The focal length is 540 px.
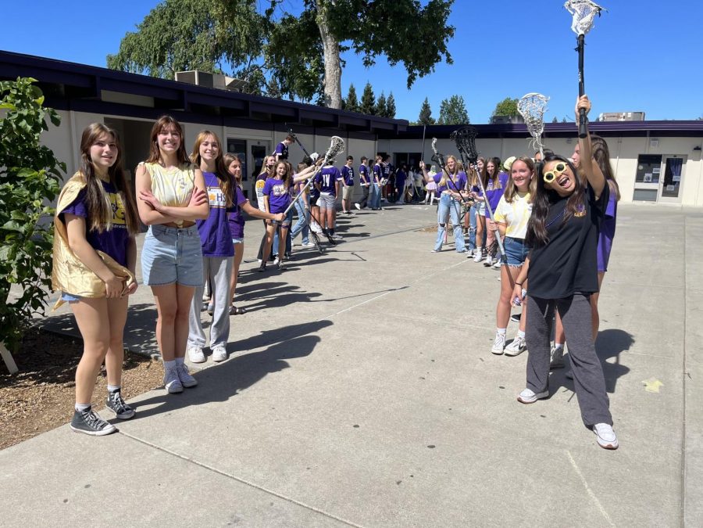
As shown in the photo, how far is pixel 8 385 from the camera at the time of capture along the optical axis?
4.04 m

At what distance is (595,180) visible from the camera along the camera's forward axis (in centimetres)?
332

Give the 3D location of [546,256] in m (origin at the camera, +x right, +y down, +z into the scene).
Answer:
(1.29, -0.05, 3.54)

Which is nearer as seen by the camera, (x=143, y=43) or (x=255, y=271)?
(x=255, y=271)

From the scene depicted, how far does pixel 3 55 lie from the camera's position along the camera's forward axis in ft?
31.6

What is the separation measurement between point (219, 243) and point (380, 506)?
271cm

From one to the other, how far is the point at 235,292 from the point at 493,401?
4.00m

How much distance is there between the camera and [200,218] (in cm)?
364

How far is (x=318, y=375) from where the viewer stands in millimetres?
4223

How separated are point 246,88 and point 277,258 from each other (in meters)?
29.2

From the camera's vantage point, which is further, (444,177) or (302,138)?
(302,138)

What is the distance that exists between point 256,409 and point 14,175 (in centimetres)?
252

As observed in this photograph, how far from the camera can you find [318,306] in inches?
249

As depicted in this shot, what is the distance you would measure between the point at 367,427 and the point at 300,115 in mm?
16327

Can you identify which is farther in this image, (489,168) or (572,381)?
(489,168)

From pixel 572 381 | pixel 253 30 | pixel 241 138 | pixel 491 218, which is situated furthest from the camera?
pixel 253 30

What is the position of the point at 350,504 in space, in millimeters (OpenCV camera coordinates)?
(-6, 1185, 2645)

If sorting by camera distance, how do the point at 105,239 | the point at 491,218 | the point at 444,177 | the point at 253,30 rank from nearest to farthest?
the point at 105,239 < the point at 491,218 < the point at 444,177 < the point at 253,30

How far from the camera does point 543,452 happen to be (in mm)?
3156

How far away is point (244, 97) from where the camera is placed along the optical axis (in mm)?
15680

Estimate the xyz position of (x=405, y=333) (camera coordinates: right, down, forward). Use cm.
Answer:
(54, 69, 533)

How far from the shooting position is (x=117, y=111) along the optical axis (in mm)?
13148

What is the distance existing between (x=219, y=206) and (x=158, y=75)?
33.8m
